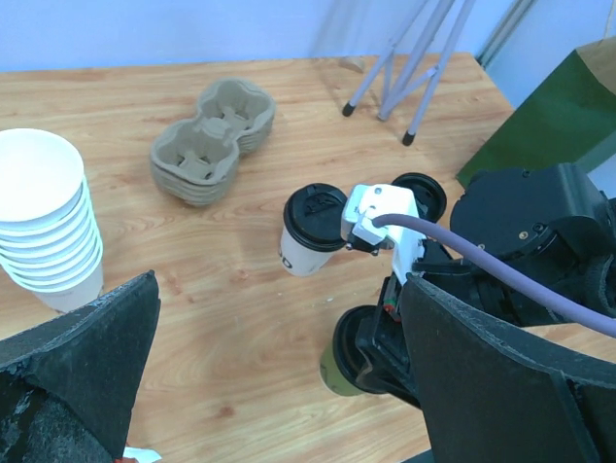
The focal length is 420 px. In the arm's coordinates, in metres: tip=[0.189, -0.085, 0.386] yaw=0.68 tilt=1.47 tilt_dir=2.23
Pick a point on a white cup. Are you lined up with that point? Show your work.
White cup: at (17, 175)
Where the gripper would land if lowered vertically: (214, 432)
Error right in the picture ≈ -0.178 m
Error up in the picture ≈ 0.143 m
Picture right, in the arm's axes = (cos(yaw), sin(yaw)) = (cos(0.68), sin(0.68)) = (0.778, 0.629)
Picture up, in the arm's axes = (-sin(yaw), cos(yaw)) = (-0.629, 0.778)
Move = error right · picture right + error up · picture up = -0.178 · (0.778, 0.629) + 0.143 · (-0.629, 0.778) = (-0.228, -0.001) m
Goal = tip + move = (0.189, -0.085) + (-0.228, -0.001) = (-0.039, -0.086) m
Length of the move = √((-0.228)² + (-0.001)²) = 0.228 m
Lined up (within 0.02 m)? 0.228 ≥ 0.02, so no
